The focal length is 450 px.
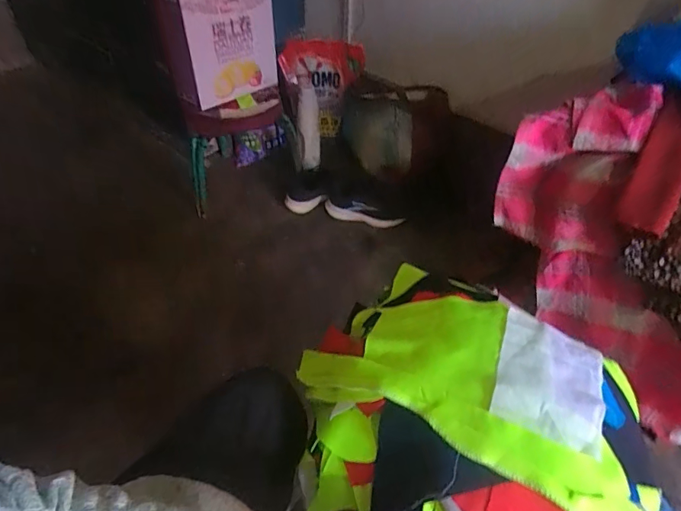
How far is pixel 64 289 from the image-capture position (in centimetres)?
124.7

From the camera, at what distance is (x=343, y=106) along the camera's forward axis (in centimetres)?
130.9

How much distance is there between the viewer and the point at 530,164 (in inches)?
30.04

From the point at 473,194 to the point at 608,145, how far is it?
0.50 m

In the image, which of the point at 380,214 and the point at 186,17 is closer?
the point at 186,17

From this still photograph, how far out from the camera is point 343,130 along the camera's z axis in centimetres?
135.1

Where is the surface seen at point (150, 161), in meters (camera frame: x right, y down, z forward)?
(-0.558, -0.278, 1.346)

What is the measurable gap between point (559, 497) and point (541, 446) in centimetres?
4.1

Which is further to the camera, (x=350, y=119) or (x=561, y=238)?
(x=350, y=119)

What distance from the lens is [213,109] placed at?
110.6cm

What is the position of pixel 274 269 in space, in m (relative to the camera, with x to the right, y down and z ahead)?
(-0.186, 0.039, 1.279)

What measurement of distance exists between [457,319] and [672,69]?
0.51 metres

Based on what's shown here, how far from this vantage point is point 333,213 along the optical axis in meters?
1.26

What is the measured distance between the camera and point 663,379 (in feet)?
2.50

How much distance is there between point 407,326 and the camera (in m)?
0.51

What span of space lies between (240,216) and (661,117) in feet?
3.16

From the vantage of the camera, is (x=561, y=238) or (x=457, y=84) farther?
(x=457, y=84)

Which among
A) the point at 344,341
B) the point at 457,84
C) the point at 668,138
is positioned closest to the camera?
the point at 344,341

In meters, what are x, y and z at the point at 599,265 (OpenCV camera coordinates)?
(0.452, 0.018, 0.778)

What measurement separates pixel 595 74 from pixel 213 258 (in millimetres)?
1066

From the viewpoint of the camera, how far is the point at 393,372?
0.46 m

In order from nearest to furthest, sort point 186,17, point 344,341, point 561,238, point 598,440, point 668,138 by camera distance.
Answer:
point 598,440 → point 344,341 → point 668,138 → point 561,238 → point 186,17

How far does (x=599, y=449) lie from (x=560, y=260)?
1.550 feet
